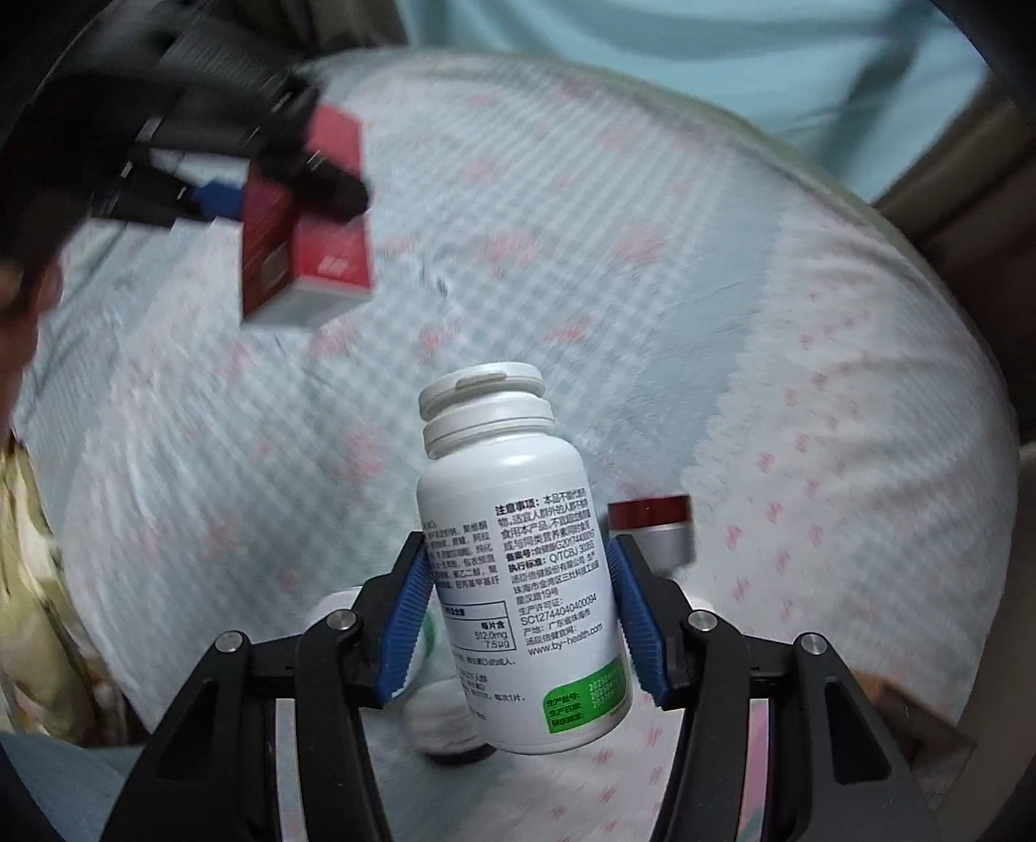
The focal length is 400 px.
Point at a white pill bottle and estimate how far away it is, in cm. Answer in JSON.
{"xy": [512, 539], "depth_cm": 9.0}
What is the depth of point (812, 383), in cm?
25.0
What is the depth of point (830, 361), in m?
0.254
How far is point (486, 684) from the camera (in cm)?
9.0
